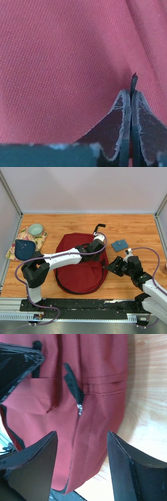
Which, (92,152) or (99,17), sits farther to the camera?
(99,17)

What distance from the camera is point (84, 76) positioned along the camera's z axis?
149 mm

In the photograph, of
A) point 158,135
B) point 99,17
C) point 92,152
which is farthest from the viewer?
point 99,17

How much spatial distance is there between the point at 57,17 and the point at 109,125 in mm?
71

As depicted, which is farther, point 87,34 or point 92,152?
point 87,34

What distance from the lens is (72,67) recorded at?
0.482ft

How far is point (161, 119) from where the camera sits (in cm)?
15.8

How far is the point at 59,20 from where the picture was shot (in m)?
0.141

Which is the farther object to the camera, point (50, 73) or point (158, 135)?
point (50, 73)

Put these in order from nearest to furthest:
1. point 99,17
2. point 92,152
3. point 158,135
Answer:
point 92,152 < point 158,135 < point 99,17

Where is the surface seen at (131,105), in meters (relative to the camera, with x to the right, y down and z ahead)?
(0.022, 0.010, 0.120)

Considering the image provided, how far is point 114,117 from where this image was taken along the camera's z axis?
0.102 metres

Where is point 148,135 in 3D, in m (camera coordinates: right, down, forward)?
(0.021, 0.017, 0.084)

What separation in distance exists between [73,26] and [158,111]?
7.2cm

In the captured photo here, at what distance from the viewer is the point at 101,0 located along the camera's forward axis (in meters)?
0.141

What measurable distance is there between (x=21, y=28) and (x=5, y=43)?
0.035 feet

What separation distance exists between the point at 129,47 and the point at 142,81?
22mm

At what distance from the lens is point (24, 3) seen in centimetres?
13.7

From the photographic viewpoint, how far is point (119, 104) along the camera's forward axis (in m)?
0.118

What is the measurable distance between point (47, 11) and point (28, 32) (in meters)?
0.015

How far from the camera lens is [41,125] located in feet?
0.497

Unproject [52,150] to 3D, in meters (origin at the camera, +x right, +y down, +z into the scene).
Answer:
(-0.004, 0.009, 0.036)
